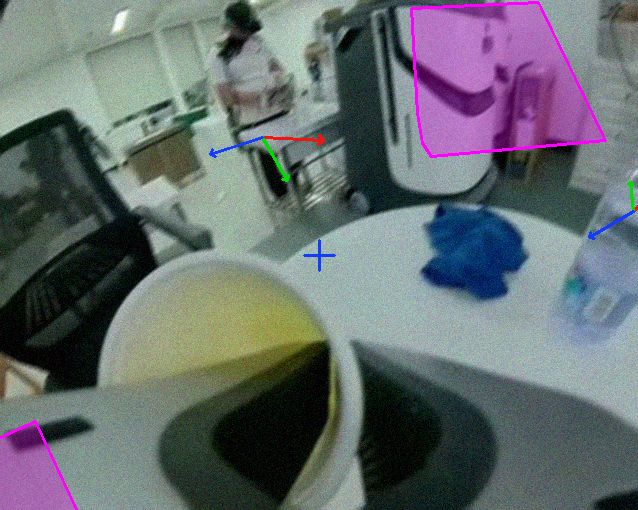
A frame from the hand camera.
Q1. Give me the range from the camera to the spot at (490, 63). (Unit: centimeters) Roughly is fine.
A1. ~79 centimeters.

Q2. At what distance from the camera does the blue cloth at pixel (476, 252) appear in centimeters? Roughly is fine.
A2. ~25 centimeters.

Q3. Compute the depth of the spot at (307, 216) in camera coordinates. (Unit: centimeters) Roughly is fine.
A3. ~161 centimeters.

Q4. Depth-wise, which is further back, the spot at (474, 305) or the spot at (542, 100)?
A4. The spot at (542, 100).

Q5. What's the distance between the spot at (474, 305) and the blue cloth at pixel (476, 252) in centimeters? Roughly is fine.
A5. ~6 centimeters.

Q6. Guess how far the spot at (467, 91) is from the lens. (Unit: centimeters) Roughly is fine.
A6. ~78 centimeters.

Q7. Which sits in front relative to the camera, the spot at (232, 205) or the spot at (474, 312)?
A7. The spot at (474, 312).

